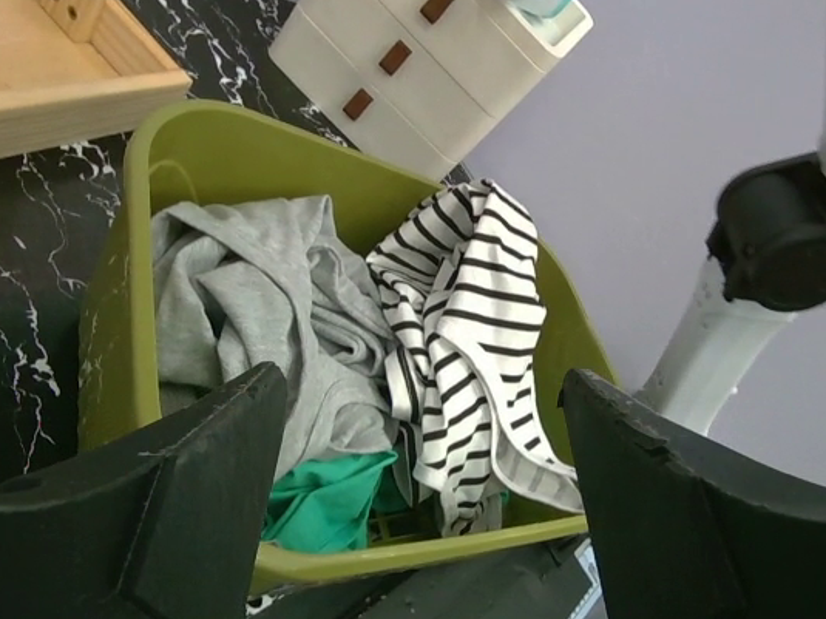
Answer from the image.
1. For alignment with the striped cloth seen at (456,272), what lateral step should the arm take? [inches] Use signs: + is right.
0.6
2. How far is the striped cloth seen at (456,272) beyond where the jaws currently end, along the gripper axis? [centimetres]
20.2
